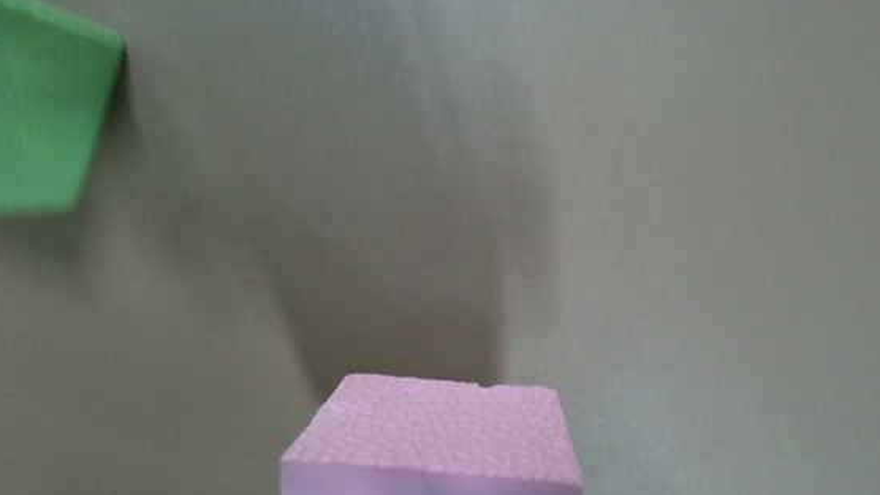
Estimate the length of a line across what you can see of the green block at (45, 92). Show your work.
Real size ≈ 6.5 cm
Opposite edges: (45, 3), (45, 212)
Size in the image = 212 - 3 = 209 px
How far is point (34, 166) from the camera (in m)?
0.188
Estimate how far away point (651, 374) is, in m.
0.225
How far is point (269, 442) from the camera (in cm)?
23.2
